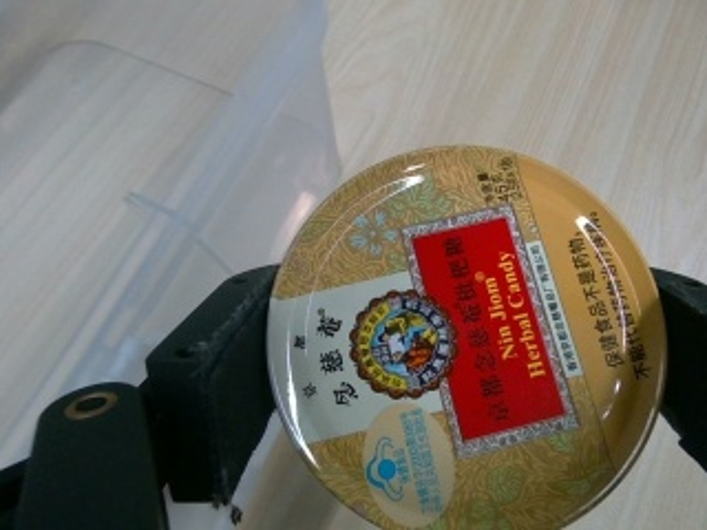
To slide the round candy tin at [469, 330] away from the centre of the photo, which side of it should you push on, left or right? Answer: left
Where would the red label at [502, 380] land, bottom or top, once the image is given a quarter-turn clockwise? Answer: bottom
